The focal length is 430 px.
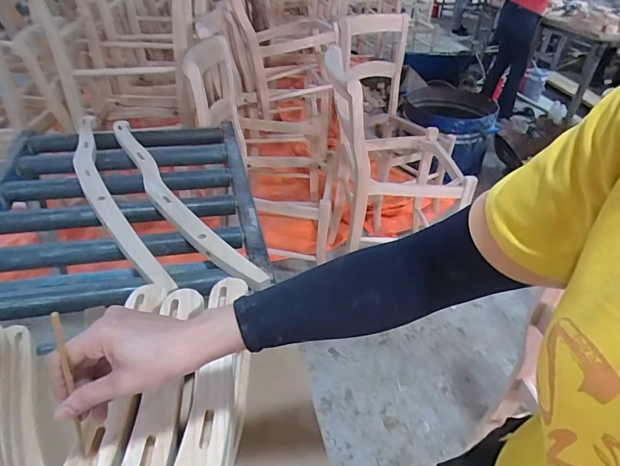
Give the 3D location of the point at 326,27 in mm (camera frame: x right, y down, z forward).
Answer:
(83, -1043, 2165)

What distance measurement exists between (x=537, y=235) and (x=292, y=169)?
1.819 meters

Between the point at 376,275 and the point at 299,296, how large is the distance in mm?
71

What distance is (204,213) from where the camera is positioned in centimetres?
115.7

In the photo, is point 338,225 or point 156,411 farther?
point 338,225

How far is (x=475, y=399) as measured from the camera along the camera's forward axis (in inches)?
63.12

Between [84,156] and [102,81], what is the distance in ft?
2.679

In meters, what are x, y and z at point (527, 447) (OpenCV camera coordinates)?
(0.161, 0.159, 0.316)

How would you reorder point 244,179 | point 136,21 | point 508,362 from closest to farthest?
point 244,179 → point 508,362 → point 136,21

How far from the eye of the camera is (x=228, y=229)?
3.423ft

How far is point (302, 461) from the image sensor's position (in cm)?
61.0

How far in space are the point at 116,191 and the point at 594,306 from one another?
3.894ft

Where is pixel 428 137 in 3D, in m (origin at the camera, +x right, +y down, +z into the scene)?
(0.514, -0.415, 1.850)

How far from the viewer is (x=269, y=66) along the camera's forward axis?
8.571 ft

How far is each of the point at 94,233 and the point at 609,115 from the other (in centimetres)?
127.5

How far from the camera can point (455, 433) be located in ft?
4.442

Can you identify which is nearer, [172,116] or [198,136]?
[198,136]

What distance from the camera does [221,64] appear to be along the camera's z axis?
5.833 feet

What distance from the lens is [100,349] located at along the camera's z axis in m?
0.356

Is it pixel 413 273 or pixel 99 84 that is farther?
pixel 99 84

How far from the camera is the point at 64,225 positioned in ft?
3.558

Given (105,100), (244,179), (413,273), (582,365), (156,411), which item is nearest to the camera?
(582,365)

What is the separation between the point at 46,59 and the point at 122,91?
38.3cm
